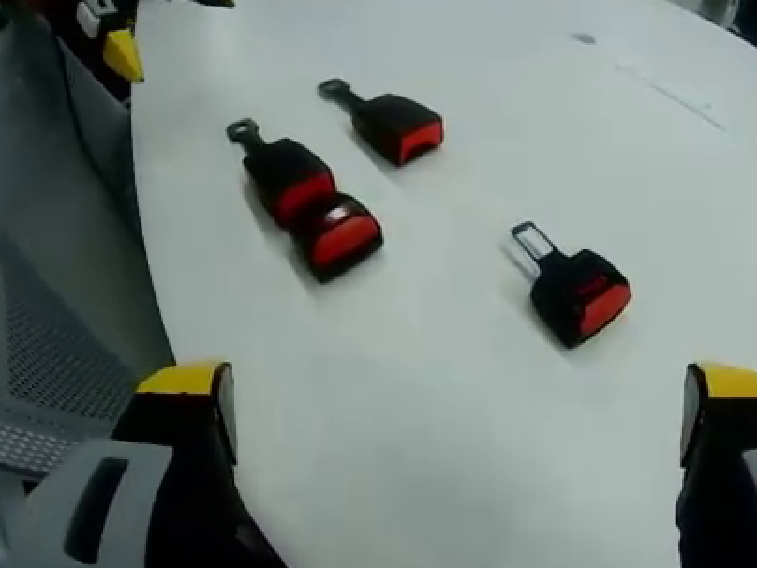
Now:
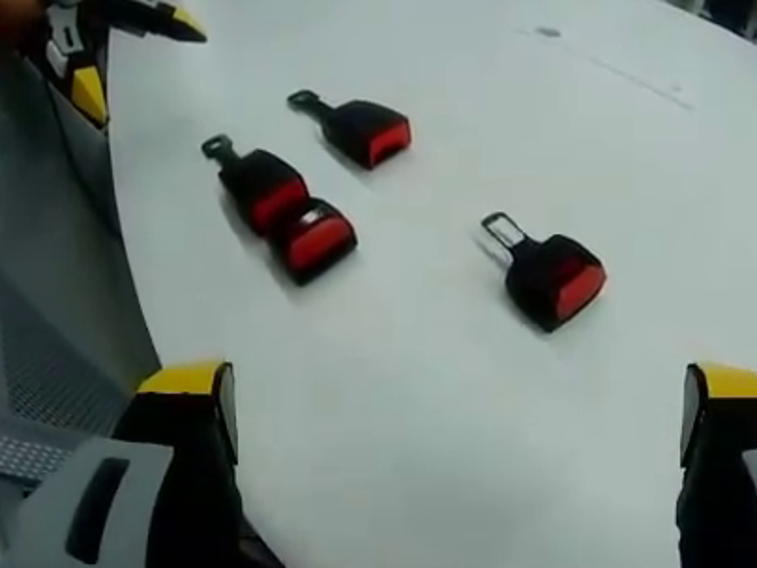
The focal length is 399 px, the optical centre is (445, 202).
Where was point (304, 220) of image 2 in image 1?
[331, 216]
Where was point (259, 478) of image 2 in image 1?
[262, 477]
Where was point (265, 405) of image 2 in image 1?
[278, 403]
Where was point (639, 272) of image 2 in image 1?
[662, 293]
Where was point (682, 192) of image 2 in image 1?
[708, 213]
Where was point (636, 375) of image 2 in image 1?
[651, 397]
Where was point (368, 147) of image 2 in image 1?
[399, 144]
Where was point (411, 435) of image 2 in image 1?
[426, 444]
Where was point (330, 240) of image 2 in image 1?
[356, 239]
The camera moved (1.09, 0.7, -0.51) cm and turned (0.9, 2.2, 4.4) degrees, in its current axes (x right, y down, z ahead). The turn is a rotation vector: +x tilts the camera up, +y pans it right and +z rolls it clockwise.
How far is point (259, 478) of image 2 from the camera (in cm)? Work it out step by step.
Same point in image 1: (262, 477)
Lens distortion: too large to triangulate
Estimated depth ~ 15.4 cm
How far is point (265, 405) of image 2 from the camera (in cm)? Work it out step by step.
Same point in image 1: (278, 403)
Lens distortion: too large to triangulate
Estimated depth ~ 18.7 cm
